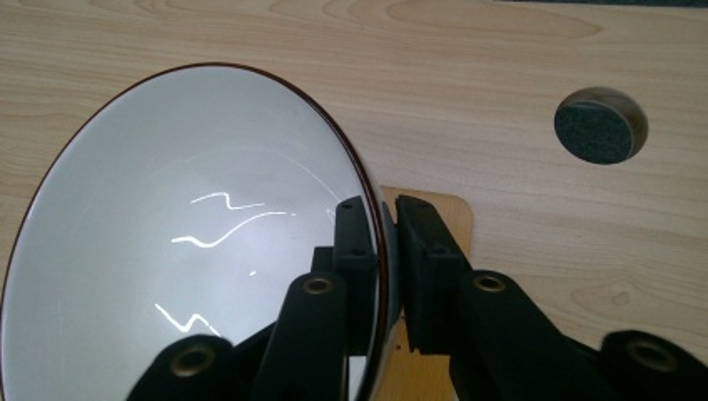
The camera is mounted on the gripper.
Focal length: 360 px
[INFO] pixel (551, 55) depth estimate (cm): 23.1
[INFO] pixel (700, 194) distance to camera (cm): 19.6
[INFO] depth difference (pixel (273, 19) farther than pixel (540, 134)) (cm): 5.3
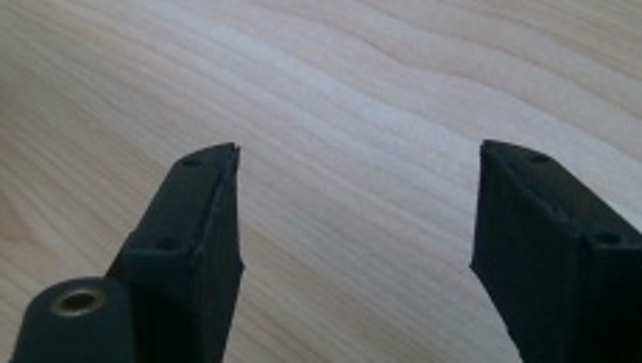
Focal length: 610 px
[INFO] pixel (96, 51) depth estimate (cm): 19.8
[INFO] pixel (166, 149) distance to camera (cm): 18.4
